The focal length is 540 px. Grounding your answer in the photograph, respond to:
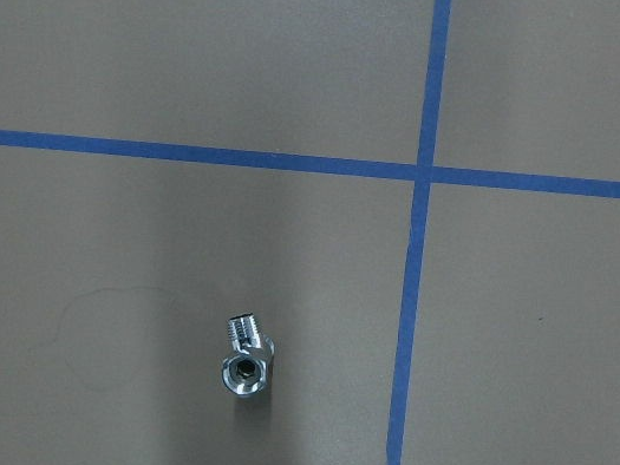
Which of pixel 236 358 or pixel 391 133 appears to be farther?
pixel 391 133

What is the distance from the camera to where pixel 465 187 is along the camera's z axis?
343 millimetres

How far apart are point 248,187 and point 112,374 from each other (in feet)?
0.51

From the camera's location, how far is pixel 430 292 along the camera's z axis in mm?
346

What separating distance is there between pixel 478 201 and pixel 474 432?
5.82 inches

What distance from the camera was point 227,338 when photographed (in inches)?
13.99

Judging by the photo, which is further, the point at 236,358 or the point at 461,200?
the point at 461,200

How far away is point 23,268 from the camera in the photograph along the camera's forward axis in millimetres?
362

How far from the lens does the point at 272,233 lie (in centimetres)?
35.1

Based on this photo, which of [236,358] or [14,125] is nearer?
[236,358]

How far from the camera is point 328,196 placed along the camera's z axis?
34.8cm

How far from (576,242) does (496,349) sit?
83 mm

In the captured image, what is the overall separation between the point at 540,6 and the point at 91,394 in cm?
38.0

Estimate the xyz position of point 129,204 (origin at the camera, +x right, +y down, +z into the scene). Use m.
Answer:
(-0.119, -0.018, 0.356)

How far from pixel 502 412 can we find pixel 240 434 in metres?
0.17

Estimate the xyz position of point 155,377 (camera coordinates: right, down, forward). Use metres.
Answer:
(-0.103, 0.096, 0.359)

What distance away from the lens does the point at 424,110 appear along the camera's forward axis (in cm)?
34.2

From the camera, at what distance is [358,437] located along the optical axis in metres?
0.35

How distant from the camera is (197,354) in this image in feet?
1.17

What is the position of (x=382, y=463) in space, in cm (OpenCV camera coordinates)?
(4.7, 15.0, 35.2)

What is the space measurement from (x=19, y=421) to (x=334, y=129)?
0.29 meters
